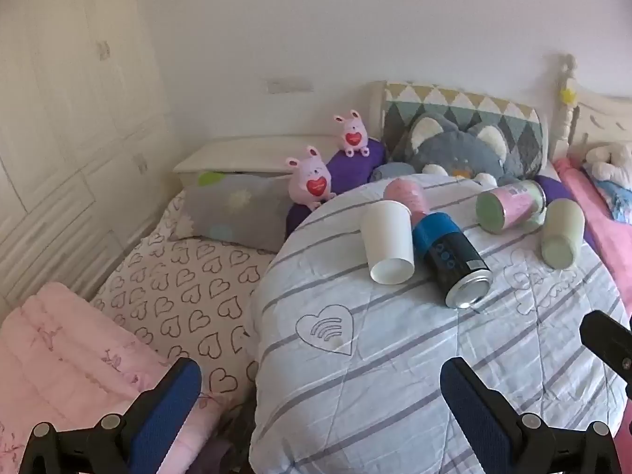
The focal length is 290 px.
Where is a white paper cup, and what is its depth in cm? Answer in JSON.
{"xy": [386, 223], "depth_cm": 33.0}
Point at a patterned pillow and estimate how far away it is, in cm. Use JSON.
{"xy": [407, 100], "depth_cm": 92.7}
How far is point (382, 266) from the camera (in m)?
0.319
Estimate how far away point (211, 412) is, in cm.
54.0
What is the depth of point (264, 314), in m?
0.340
